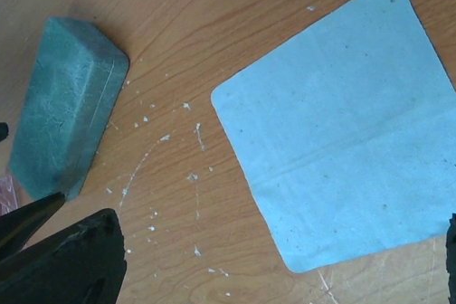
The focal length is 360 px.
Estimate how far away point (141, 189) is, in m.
0.29
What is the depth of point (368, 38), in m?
0.19
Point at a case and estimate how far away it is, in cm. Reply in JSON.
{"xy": [65, 108], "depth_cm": 27.1}
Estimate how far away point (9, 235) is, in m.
0.24
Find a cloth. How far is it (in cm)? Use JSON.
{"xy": [353, 135], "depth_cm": 20.3}
